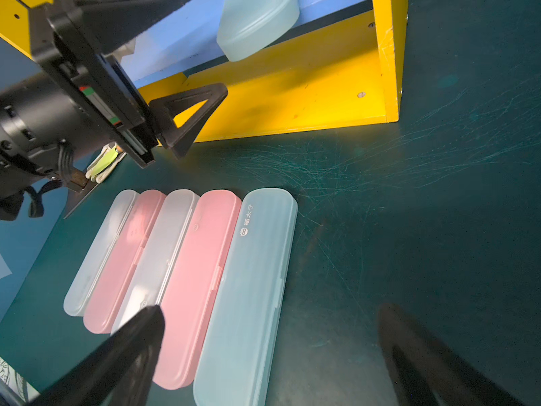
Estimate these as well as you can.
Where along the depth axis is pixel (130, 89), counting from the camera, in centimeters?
18.8 centimeters
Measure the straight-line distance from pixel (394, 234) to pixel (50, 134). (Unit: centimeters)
29.5 centimeters
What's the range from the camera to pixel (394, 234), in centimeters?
22.2 centimeters
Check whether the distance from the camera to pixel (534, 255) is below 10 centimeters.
nope
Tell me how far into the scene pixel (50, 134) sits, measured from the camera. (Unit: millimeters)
158 millimeters
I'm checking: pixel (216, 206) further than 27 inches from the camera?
nope
